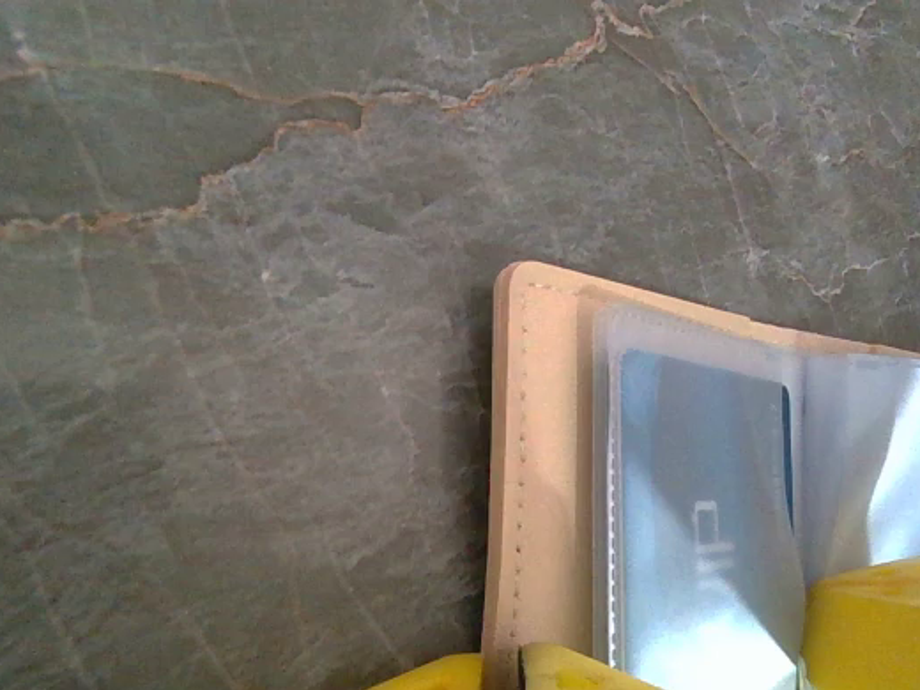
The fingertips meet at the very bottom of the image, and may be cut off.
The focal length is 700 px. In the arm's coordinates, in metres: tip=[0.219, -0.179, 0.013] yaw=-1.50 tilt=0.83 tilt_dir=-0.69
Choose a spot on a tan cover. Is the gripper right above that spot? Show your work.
Tan cover: at (545, 305)
Going straight down, the gripper lands at: (493, 677)
Gap right in the picture ≈ 0.006 m
Gap up in the picture ≈ 0.053 m
Picture right, in the arm's axes = (cos(yaw), sin(yaw)) = (cos(-1.50), sin(-1.50)) = (0.071, -0.997)
Picture up, in the arm's axes = (-sin(yaw), cos(yaw)) = (0.997, 0.071)
Move = gap right * picture right + gap up * picture up = 0.006 * (0.071, -0.997) + 0.053 * (0.997, 0.071) = (0.053, -0.002) m
New position = tip + move = (0.219, -0.179) + (0.053, -0.002) = (0.272, -0.181) m
Distance to move = sqrt(0.053^2 + (-0.002)^2) = 0.053 m
Lined up (within 0.02 m)? 0.053 >= 0.02, so no
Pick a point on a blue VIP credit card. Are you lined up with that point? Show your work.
Blue VIP credit card: at (708, 584)
Going straight down, the gripper lands at: (493, 677)
Gap right in the picture ≈ 0.035 m
Gap up in the picture ≈ 0.011 m
Picture right, in the arm's axes = (cos(yaw), sin(yaw)) = (cos(-1.50), sin(-1.50)) = (0.071, -0.997)
Picture up, in the arm's axes = (-sin(yaw), cos(yaw)) = (0.997, 0.071)
Move = gap right * picture right + gap up * picture up = 0.035 * (0.071, -0.997) + 0.011 * (0.997, 0.071) = (0.013, -0.034) m
New position = tip + move = (0.219, -0.179) + (0.013, -0.034) = (0.232, -0.213) m
Distance to move = sqrt(0.013^2 + (-0.034)^2) = 0.036 m
Lined up (within 0.02 m)? 0.036 >= 0.02, so no
